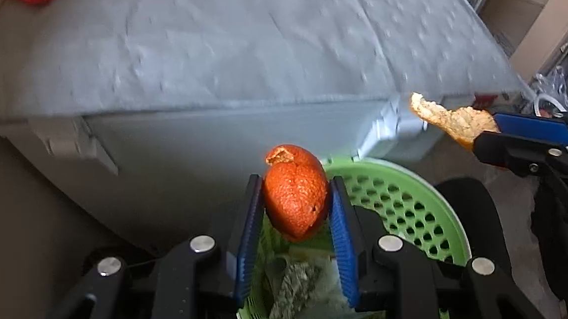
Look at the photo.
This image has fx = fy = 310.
To grasp the curled orange peel at (x=295, y=198), what opening width is needed? 1.0 inches
Find the distance between the green basket at (x=408, y=203) and the curled orange peel at (x=295, y=198). 12.4 inches
